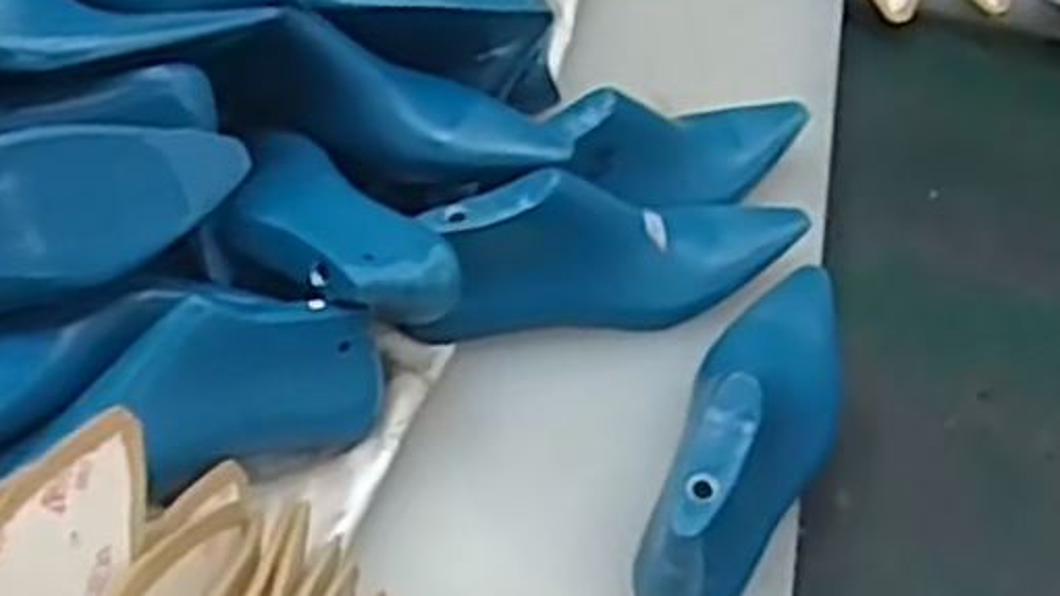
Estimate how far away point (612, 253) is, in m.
0.832
